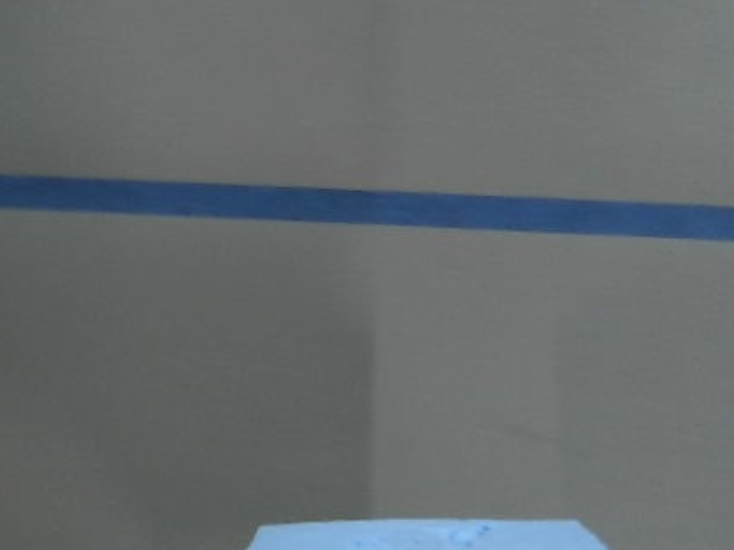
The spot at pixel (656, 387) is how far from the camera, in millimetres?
238 millimetres
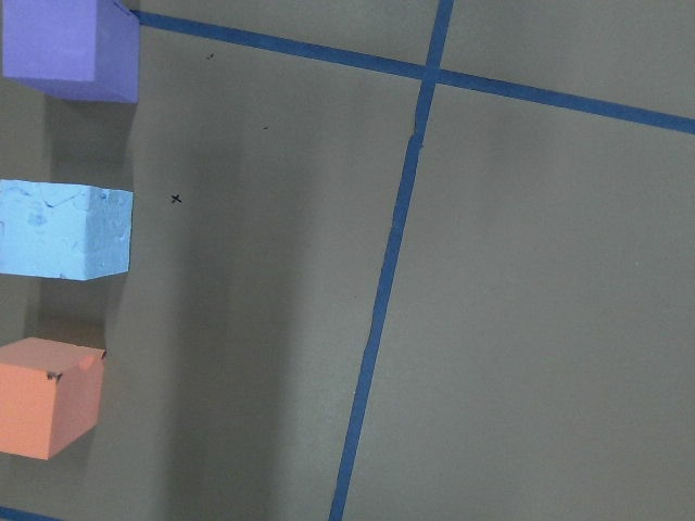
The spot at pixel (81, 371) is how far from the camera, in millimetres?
355 millimetres
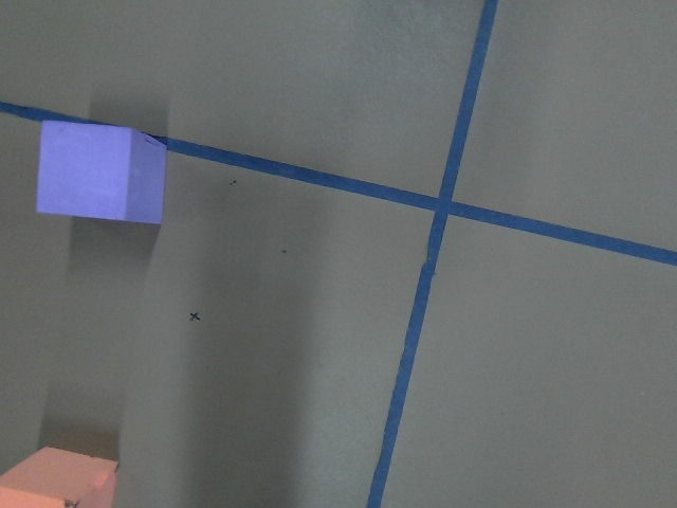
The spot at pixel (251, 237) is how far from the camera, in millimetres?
375 millimetres
